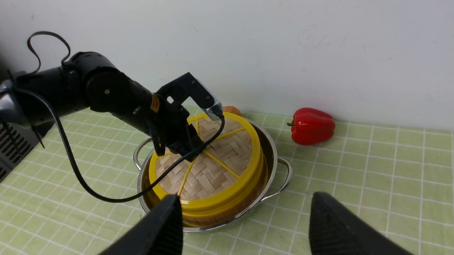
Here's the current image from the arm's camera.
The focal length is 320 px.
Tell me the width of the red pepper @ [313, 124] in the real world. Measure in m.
Around 0.089 m across.
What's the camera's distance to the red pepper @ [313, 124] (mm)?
653 mm, roughly.
